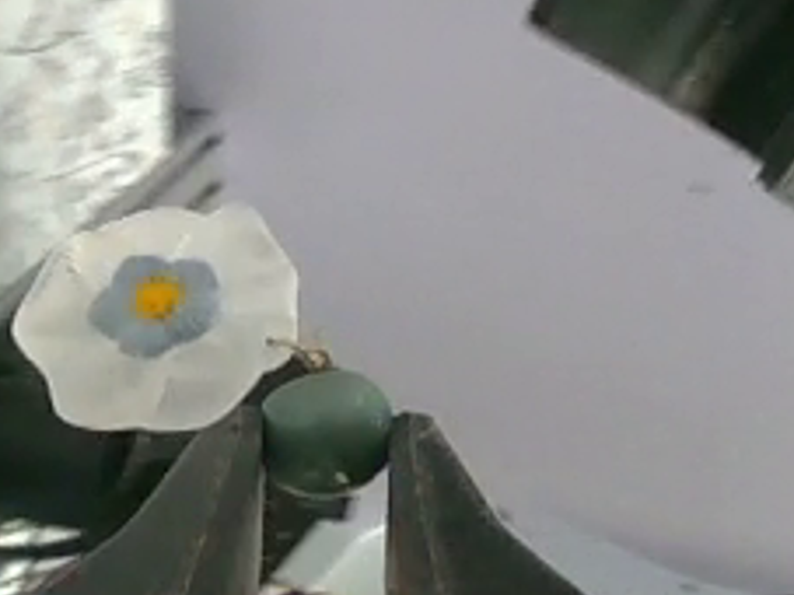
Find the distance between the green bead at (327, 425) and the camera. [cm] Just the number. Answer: 13.6
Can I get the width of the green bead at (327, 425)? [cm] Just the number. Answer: 1.3
